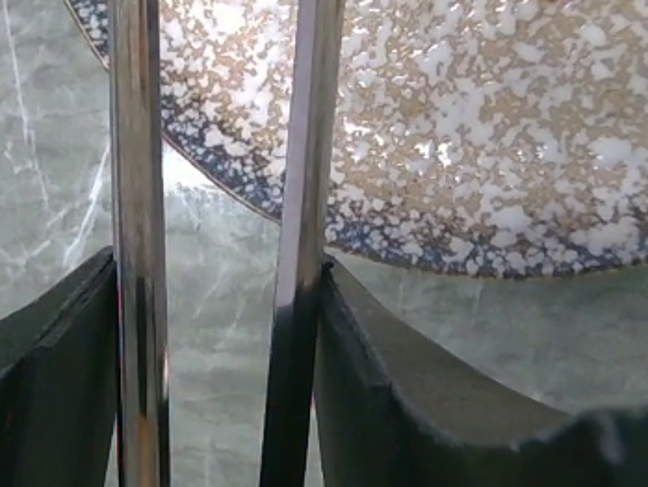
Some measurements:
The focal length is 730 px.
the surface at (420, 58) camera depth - 8.1 inches
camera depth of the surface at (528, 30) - 7.8 inches
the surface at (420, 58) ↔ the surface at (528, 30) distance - 1.2 inches
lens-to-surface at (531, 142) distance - 8.1 inches
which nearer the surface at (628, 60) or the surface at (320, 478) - the surface at (628, 60)
